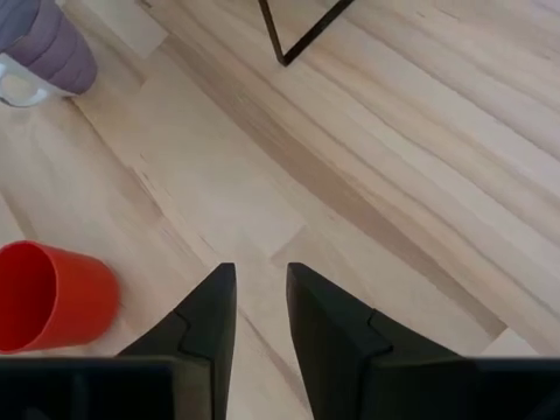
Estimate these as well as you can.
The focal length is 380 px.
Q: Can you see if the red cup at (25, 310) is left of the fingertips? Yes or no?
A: Yes
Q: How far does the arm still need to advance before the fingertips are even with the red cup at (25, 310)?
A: Approx. 18.7 cm.
